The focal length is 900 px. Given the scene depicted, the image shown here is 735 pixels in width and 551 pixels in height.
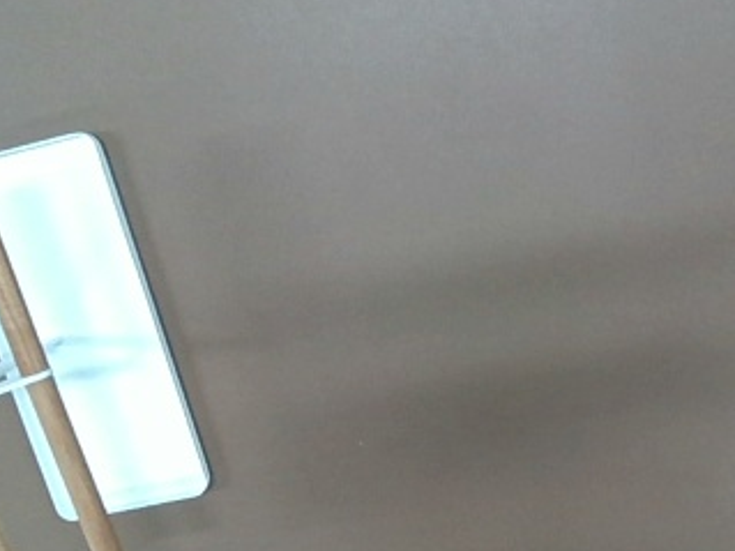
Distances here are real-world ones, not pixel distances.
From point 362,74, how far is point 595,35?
0.14m

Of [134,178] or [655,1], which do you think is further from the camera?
[134,178]

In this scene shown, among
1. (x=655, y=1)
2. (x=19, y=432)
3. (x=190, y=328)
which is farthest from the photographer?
(x=19, y=432)

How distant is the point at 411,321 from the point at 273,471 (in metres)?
0.14

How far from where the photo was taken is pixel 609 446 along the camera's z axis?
55.0cm

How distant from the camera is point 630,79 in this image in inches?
19.53

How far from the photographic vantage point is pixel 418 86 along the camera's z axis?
518 mm

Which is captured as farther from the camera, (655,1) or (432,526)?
(432,526)

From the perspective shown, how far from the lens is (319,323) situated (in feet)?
1.84

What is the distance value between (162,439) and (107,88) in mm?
221

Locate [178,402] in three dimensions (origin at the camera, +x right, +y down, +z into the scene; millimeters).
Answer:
(-118, 81, 586)

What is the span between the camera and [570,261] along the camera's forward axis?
52.6cm

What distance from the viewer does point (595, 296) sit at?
529 millimetres

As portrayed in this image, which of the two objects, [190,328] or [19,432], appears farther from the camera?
[19,432]

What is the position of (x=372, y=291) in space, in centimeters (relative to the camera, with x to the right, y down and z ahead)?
(0.4, 1.0, 55.2)

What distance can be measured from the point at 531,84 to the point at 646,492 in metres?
0.27

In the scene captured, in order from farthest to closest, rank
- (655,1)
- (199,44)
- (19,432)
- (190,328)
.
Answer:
(19,432)
(190,328)
(199,44)
(655,1)

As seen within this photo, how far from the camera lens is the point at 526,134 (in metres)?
0.51

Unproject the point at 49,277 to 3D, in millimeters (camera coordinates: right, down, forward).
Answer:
(-194, 2, 581)

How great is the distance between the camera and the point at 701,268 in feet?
1.69

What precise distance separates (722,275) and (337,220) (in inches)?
9.19

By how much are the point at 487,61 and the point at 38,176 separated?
0.28 meters

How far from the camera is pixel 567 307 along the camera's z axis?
1.751 ft
